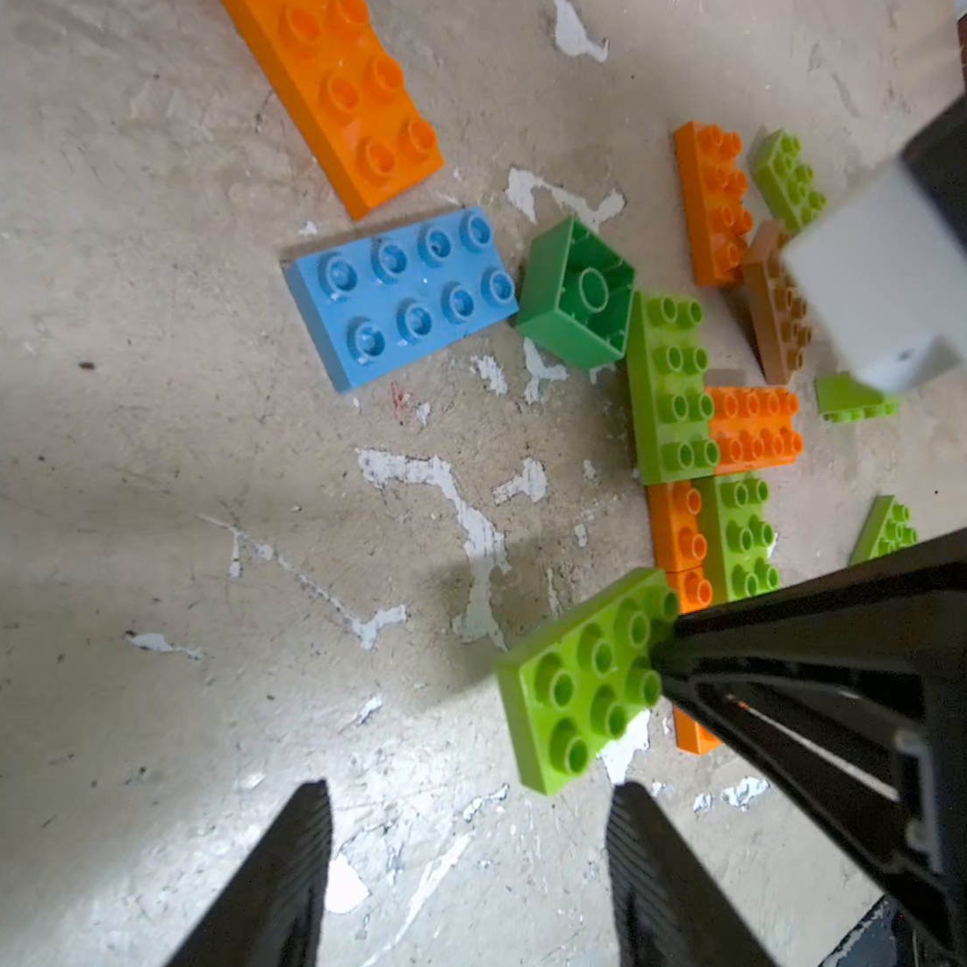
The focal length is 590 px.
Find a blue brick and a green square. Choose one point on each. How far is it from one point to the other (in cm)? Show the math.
Blue brick: pixel (404, 290), depth ≈ 15.7 cm
Green square: pixel (574, 675), depth ≈ 14.4 cm
Offset across the image ≈ 10.1 cm
Depth offset = 15.7 - 14.4 = 1.3 cm
Total distance = √(offset across the image² + depth offset²) = √(10.1² + 1.3²) = 10.2 cm
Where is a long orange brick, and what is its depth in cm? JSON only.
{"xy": [299, 13], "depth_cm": 14.3}
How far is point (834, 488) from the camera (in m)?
0.324
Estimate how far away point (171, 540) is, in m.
0.129
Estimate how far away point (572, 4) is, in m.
0.223
